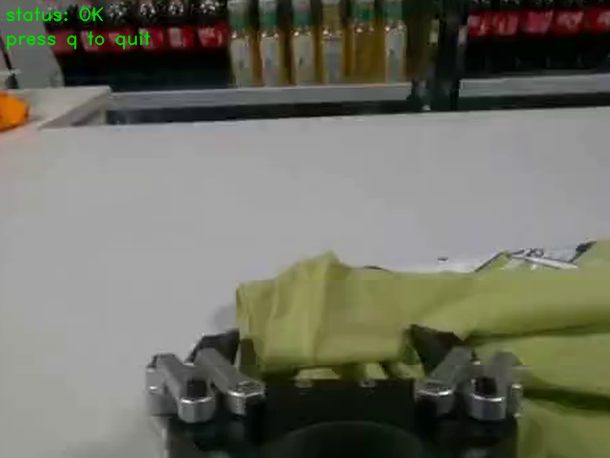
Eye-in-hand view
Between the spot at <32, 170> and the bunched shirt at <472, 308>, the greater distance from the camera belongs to the spot at <32, 170>.
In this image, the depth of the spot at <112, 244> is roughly 32.2 centimeters.
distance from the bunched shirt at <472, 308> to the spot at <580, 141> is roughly 36.8 centimeters
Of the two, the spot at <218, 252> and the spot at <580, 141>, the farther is the spot at <580, 141>.
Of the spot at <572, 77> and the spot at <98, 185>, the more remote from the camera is the spot at <572, 77>.
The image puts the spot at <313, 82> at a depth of 106.0 centimeters.
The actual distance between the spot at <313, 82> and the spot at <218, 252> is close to 84.0 centimeters.
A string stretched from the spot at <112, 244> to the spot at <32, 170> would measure 21.2 centimeters.
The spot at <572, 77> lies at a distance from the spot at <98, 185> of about 107.8 centimeters.
